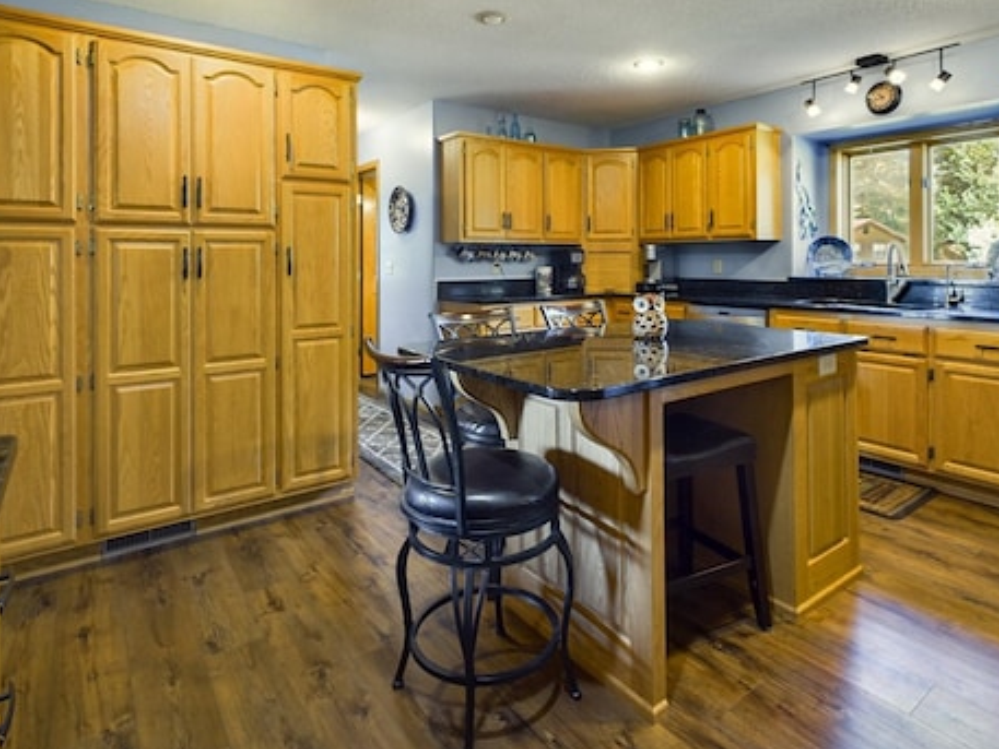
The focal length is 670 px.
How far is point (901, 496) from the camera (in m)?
3.350
